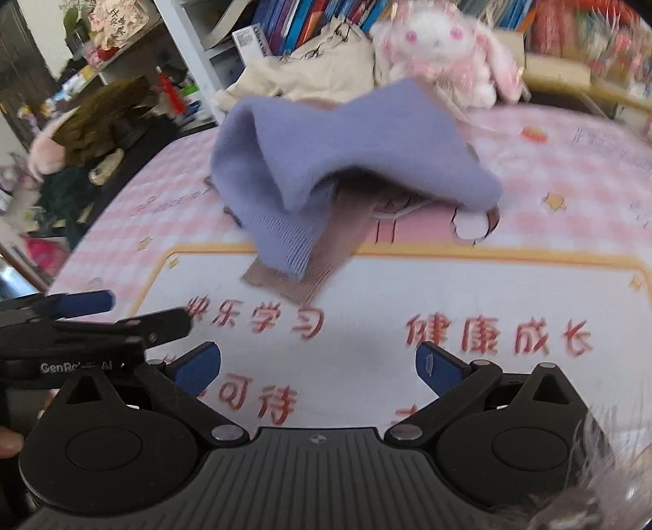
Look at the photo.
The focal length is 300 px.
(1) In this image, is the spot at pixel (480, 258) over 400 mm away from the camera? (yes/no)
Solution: no
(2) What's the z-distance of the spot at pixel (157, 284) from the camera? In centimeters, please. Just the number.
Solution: 30.8
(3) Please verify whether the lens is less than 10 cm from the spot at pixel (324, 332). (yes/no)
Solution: no
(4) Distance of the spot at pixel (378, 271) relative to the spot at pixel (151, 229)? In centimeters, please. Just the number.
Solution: 33.2
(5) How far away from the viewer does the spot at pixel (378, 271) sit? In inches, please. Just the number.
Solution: 9.1
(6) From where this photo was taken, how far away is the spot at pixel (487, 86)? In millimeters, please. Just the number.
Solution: 311
